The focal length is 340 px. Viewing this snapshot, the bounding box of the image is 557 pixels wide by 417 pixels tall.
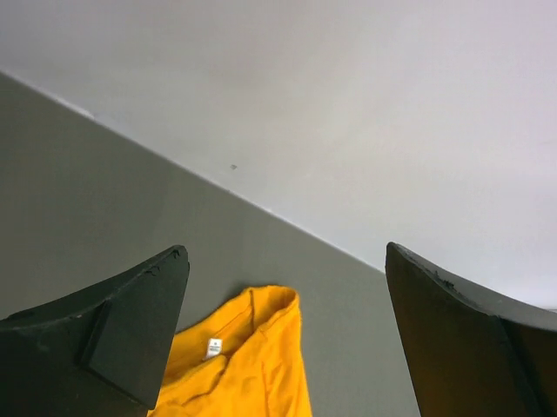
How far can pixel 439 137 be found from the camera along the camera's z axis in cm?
22.6

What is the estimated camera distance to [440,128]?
0.712ft

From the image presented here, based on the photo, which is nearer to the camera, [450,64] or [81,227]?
[450,64]

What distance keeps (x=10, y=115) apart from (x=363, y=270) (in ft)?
1.522

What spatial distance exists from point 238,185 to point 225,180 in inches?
0.56

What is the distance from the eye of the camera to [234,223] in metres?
0.338

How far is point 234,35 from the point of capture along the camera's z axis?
0.170m

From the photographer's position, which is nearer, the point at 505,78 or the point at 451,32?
the point at 451,32

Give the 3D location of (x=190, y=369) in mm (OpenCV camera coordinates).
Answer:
(-69, 120, 252)

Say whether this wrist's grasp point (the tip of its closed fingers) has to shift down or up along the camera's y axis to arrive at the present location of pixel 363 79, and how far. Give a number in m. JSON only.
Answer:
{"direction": "up", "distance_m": 0.091}

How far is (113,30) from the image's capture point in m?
0.177

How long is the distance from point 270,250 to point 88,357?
0.298m

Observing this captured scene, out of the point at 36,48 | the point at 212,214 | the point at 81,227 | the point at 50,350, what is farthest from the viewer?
the point at 212,214

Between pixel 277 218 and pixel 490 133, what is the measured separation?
23.3 cm

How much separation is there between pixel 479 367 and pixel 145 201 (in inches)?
9.82

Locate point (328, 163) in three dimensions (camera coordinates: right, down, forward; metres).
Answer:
(0.037, -0.037, 0.277)

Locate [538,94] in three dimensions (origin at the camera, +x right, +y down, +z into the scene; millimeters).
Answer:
(137, -62, 180)

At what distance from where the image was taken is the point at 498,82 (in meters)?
0.176

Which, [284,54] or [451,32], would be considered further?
[284,54]

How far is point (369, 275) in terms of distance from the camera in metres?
0.545

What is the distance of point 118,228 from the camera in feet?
0.812

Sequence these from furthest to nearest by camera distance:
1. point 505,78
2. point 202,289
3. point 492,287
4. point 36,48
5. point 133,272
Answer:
point 492,287 → point 202,289 → point 36,48 → point 505,78 → point 133,272

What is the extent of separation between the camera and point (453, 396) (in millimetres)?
87

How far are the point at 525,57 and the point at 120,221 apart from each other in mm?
265

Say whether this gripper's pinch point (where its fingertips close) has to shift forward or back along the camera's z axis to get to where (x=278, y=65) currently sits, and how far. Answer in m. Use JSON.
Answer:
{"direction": "forward", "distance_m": 0.036}

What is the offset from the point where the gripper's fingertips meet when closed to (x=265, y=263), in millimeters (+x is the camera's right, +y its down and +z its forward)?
(-20, 39, 212)

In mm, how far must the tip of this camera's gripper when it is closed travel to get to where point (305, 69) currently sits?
103
